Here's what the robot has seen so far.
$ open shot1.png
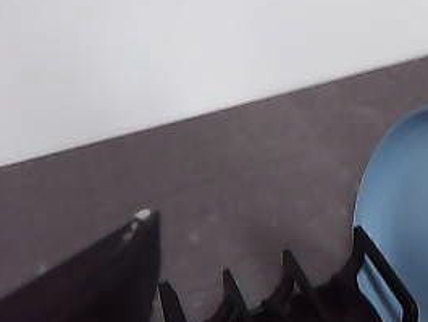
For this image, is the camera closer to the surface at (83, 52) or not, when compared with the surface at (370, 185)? no
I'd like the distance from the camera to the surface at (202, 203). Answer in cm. 81.2
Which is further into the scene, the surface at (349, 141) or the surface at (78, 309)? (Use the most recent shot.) surface at (349, 141)
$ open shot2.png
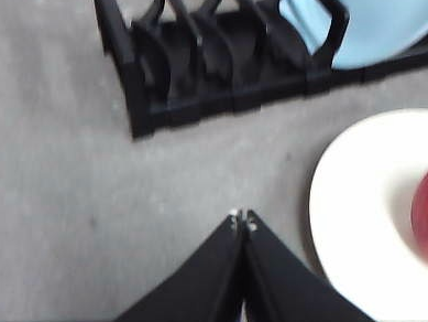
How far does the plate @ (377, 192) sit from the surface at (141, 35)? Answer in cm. 23.0
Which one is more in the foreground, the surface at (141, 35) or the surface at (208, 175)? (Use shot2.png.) surface at (208, 175)
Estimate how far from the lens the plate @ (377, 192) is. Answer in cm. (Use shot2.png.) 35.1
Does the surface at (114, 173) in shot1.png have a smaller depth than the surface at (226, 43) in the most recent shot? no
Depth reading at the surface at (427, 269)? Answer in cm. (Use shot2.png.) 31.5
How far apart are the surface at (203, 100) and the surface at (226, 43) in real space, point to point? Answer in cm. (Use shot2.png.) 6.7
